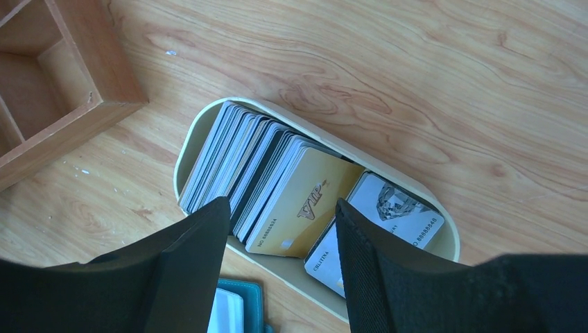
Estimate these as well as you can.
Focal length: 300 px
How far apart are the jaw tips and the cream oval tray at pixel (286, 267) (cm)? Return JSON.
=> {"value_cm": 8.6}
